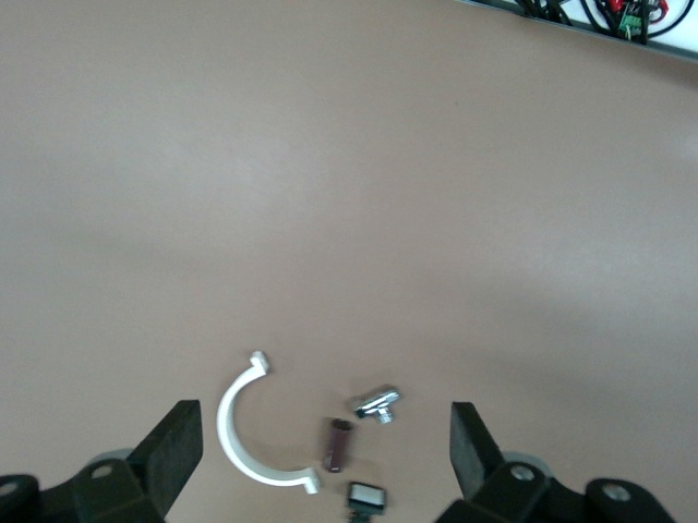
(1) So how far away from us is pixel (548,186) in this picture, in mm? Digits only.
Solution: 519
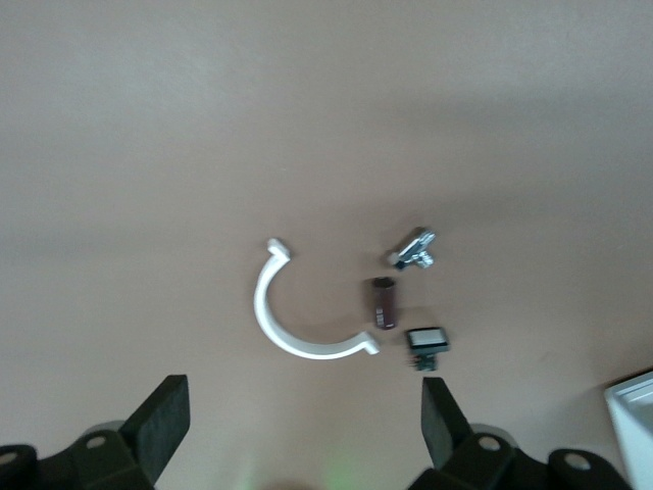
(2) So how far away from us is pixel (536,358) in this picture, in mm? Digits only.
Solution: 553
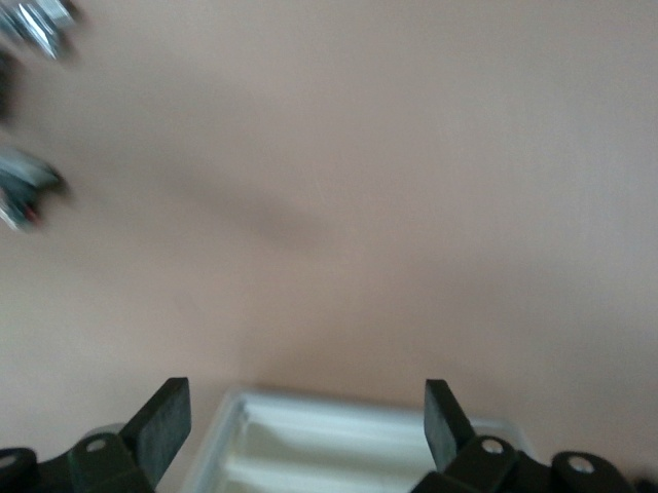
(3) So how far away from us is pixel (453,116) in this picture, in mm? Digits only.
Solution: 313
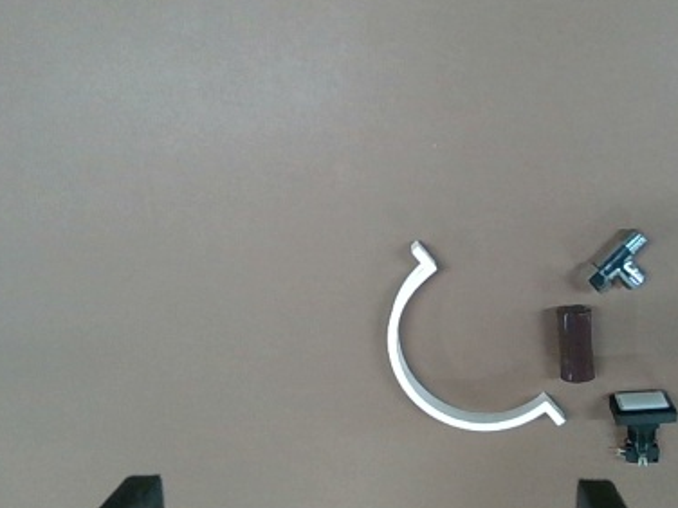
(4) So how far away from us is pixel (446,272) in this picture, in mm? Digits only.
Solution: 600
